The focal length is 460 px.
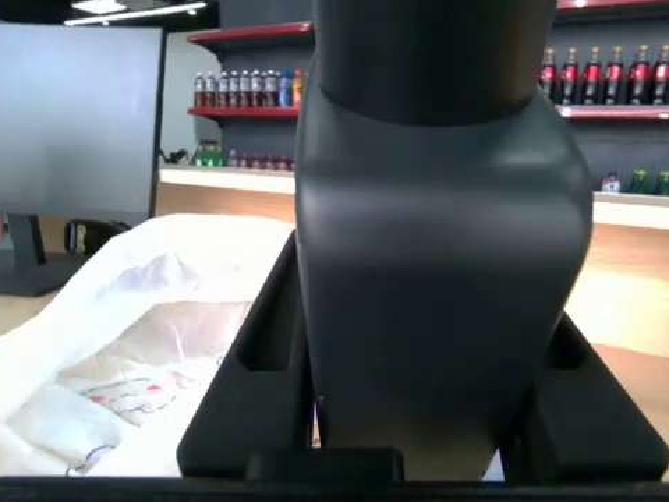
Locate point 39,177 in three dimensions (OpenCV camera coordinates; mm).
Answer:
(-446, -111, 733)

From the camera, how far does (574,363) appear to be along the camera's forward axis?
0.08 m

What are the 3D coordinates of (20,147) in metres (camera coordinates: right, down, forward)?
(-0.472, -0.157, 0.730)

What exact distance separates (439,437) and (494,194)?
2.01 inches

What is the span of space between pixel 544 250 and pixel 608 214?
44.3 centimetres

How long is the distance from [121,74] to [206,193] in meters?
0.20

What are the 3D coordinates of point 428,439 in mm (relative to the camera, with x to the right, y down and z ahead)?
(18, 35, 84)

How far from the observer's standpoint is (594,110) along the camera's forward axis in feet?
5.28

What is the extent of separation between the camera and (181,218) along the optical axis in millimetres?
542

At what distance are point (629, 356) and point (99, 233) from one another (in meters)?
0.89

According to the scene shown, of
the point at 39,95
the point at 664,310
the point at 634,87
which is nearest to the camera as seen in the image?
the point at 664,310

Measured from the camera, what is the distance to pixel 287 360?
8.5 cm

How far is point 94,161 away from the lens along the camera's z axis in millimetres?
718

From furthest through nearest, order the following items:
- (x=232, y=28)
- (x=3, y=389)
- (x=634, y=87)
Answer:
(x=232, y=28) > (x=634, y=87) > (x=3, y=389)

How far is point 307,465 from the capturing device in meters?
0.06

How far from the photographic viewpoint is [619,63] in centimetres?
157.8

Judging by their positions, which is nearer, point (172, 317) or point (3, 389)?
point (3, 389)

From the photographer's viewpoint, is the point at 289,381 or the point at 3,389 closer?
the point at 289,381

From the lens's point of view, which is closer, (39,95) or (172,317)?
(172,317)

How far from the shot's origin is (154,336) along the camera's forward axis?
527 millimetres

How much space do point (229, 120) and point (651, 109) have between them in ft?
6.23

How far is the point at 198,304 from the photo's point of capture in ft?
1.87

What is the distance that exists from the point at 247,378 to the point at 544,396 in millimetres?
50
